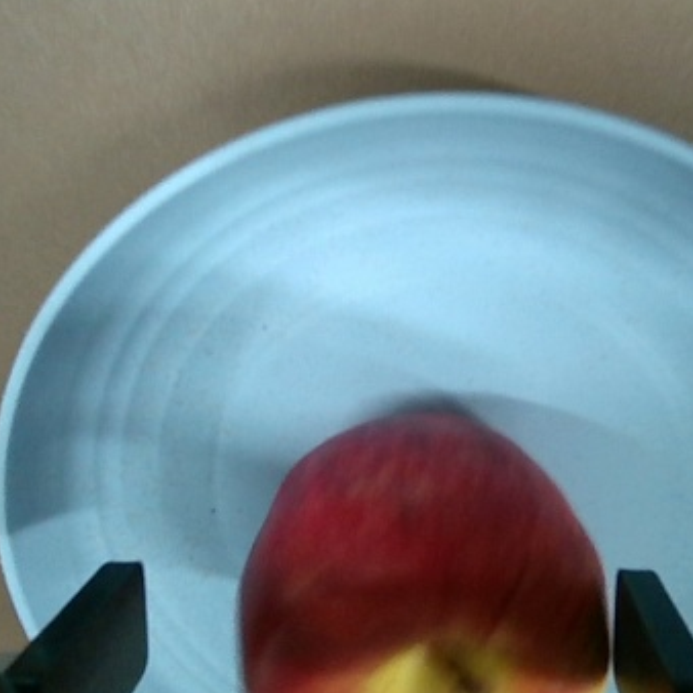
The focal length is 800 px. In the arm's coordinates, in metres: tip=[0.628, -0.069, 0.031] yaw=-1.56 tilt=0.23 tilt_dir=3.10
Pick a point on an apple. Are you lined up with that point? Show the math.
Apple: pixel (421, 612)
Going straight down, the gripper lands at: (381, 614)
Offset right in the picture ≈ 0.009 m
Offset up in the picture ≈ 0.023 m
Picture right, in the arm's axes = (cos(yaw), sin(yaw)) = (cos(-1.56), sin(-1.56)) = (0.011, -1.000)
Picture up, in the arm's axes = (-sin(yaw), cos(yaw)) = (1.000, 0.011)
Move = offset right × picture right + offset up × picture up = 0.009 × (0.011, -1.000) + 0.023 × (1.000, 0.011) = (0.023, -0.009) m
Goal = tip + move = (0.628, -0.069) + (0.023, -0.009) = (0.651, -0.078) m
Length of the move = √(0.023² + (-0.009)²) = 0.025 m
Lined up (within 0.02 m)? 0.025 ≥ 0.02, so no
